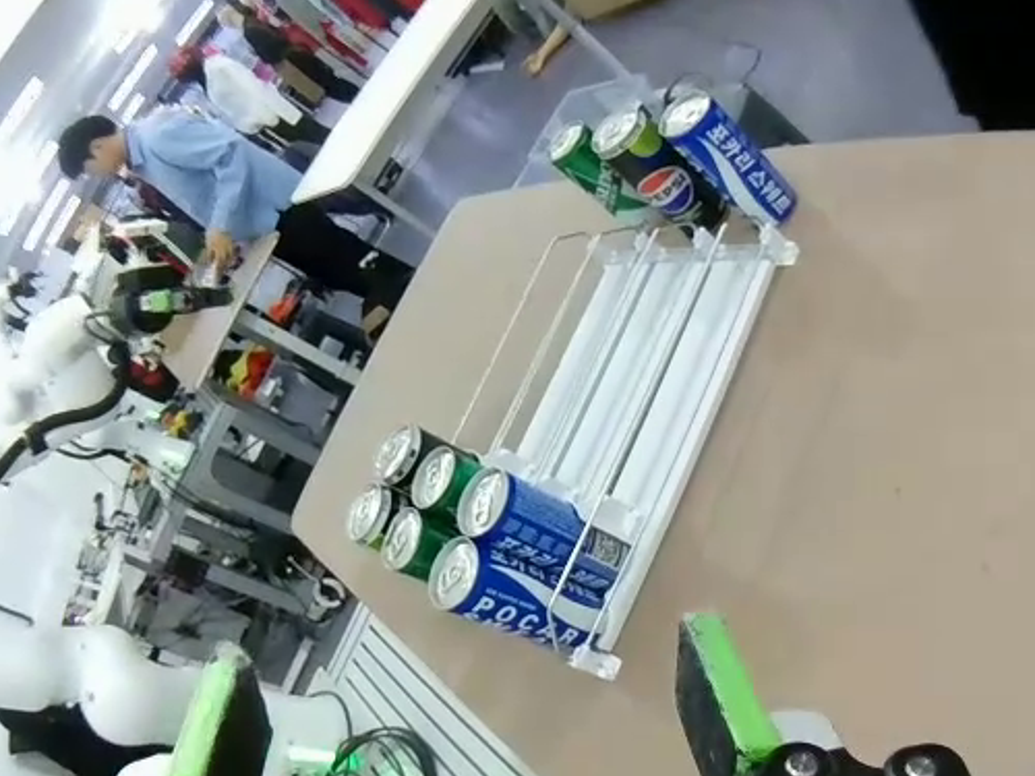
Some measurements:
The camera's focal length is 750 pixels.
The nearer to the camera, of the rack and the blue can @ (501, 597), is the blue can.
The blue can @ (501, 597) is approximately 0.044 meters in width.
